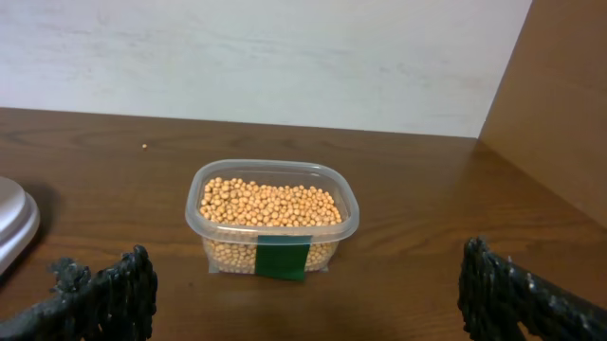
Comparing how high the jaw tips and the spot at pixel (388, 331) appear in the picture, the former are higher.
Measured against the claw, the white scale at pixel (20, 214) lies left.
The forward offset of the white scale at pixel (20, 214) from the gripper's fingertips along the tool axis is 16.4 centimeters.
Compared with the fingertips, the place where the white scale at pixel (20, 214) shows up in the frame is higher.
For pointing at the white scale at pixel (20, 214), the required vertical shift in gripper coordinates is down.
